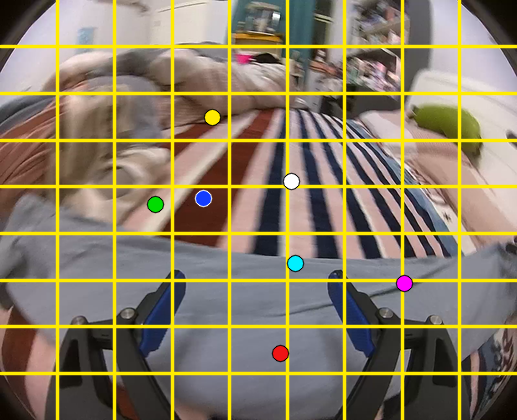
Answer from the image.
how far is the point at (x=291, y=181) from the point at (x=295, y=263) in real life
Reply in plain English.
I get 19 centimetres.

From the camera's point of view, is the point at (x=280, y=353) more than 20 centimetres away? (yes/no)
No

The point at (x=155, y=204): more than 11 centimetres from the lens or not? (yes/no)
Yes

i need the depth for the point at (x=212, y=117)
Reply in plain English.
Estimated at 56 centimetres.

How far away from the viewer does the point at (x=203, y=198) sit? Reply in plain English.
Estimated at 27 centimetres.

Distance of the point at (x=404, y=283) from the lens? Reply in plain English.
I'd estimate 18 centimetres.

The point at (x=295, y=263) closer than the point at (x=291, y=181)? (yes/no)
Yes

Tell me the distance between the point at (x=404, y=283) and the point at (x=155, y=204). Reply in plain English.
About 33 centimetres apart.

